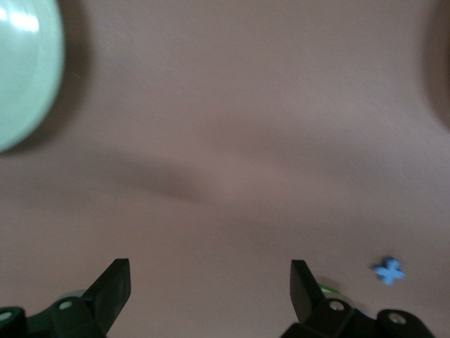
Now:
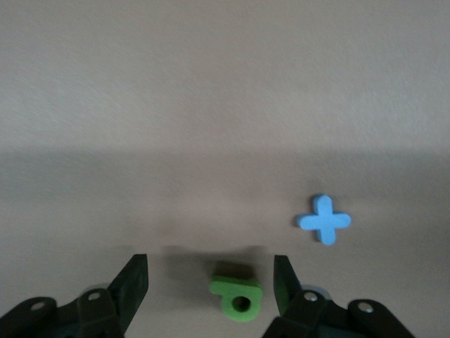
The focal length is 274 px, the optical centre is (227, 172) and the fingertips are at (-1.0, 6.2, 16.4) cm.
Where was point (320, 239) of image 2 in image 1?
[385, 281]
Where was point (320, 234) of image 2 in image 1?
[385, 278]
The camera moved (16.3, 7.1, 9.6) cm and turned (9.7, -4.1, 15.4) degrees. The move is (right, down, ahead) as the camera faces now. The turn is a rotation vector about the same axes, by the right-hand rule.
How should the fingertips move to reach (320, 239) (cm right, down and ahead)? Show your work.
Match in image 1: (385, 281)
Lens distortion: small
With the camera's turn undone = (385, 281) rotated by (-9.7, 4.1, -15.4) degrees = (459, 289)
Parallax in x = 459 − 320 = 139 px
Pixels from centre = 459 − 227 = 232 px
Depth = (focal length × move right − pixels from centre × move ahead) / parallax = (274 × 16.3 − 232 × 9.6) / 139 = (4466.2 − 2227.2) / 139 = 2239 / 139 = 16.1 cm
Right of the camera = (x − centre x) × depth / focal length = (320 − 227) × 16.1 / 274 = 5.5 cm
Down from the camera = (y − centre y) × depth / focal length = (239 − 172) × 16.1 / 274 = 3.9 cm
From the fingertips = (right, down, depth) − fingertips = (5.5, 3.9, 16.1) − (-1.0, 6.2, 16.4) = (6.5, -2.3, -0.3) cm
Between the fingers? no
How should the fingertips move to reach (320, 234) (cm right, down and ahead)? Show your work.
Match in image 1: (385, 278)
Lens distortion: small
With the camera's turn undone = (385, 278) rotated by (-9.7, 4.1, -15.4) degrees = (458, 286)
Parallax in x = 458 − 320 = 138 px
Pixels from centre = 458 − 227 = 231 px
Depth = (focal length × move right − pixels from centre × move ahead) / parallax = (274 × 16.3 − 231 × 9.6) / 138 = (4466.2 − 2217.6) / 138 = 2248.6 / 138 = 16.3 cm
Right of the camera = (x − centre x) × depth / focal length = (320 − 227) × 16.3 / 274 = 5.5 cm
Down from the camera = (y − centre y) × depth / focal length = (234 − 172) × 16.3 / 274 = 3.7 cm
From the fingertips = (right, down, depth) − fingertips = (5.5, 3.7, 16.3) − (-1.0, 6.2, 16.4) = (6.5, -2.5, -0.1) cm
Between the fingers? no
